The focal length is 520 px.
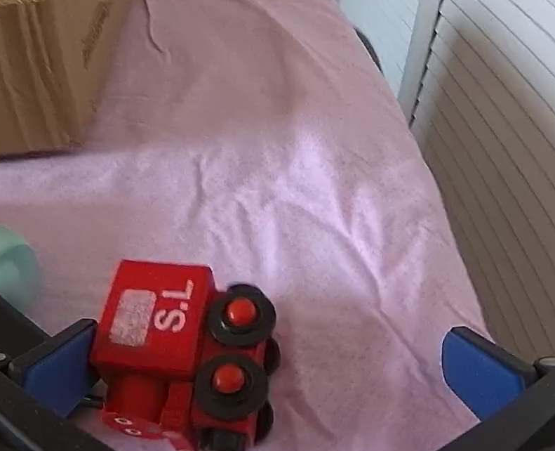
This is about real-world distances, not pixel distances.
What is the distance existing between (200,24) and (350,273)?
204 millimetres

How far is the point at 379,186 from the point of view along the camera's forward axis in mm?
208

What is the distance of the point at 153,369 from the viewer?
0.13 meters

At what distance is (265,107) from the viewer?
0.807 ft

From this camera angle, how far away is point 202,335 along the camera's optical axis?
13.9 centimetres

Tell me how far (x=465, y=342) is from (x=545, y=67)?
0.35m

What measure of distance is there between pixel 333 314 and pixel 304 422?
38 millimetres

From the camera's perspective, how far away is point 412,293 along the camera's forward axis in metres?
0.17

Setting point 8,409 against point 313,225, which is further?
point 313,225

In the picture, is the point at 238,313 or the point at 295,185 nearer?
the point at 238,313

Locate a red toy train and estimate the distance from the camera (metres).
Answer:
(182, 350), 0.132 metres

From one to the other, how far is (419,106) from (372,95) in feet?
1.35

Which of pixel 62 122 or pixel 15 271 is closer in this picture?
pixel 15 271

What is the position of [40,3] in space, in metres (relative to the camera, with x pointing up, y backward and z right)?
(0.080, -0.163, -0.086)

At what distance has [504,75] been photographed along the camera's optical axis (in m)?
0.44

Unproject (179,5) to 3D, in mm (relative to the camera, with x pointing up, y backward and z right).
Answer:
(147, -325, -66)

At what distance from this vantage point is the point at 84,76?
0.701 feet

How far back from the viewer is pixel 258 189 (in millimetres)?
210
